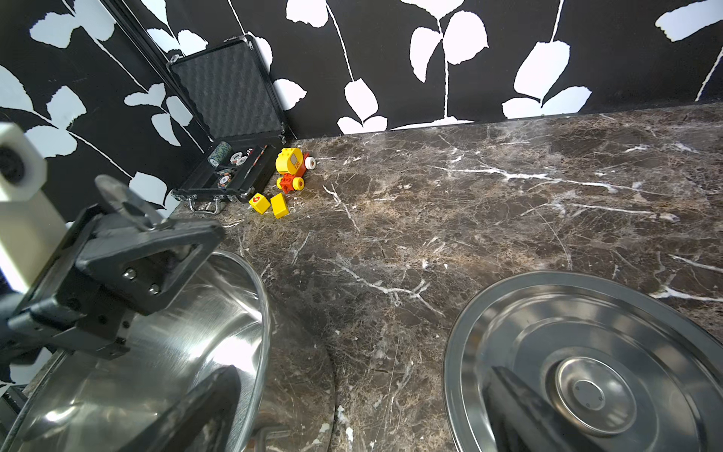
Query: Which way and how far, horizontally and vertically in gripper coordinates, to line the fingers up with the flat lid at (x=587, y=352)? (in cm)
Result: Shift 23.0 cm right and 12.6 cm down.
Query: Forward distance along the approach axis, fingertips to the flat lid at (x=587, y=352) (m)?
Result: 0.117 m along the approach axis.
